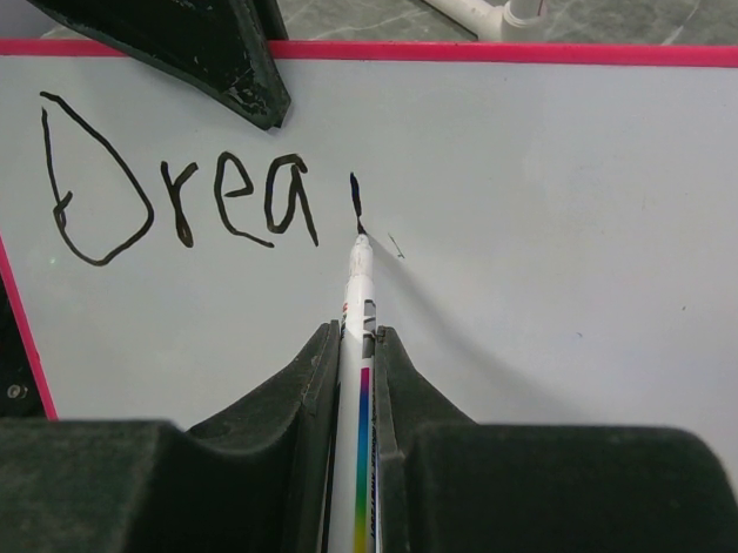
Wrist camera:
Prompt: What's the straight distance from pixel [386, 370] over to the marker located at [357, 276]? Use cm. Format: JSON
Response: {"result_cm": 6.0}

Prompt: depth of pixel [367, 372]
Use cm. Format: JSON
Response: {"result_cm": 12.9}

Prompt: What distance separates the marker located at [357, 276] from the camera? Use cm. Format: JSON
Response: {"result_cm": 16.4}

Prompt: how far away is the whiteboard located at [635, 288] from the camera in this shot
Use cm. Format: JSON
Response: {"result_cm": 17.8}

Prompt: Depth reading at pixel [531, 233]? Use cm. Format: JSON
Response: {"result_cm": 17.8}

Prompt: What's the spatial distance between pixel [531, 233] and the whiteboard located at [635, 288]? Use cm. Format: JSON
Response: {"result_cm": 4.2}

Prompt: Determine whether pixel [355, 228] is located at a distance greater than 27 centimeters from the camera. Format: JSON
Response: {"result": false}

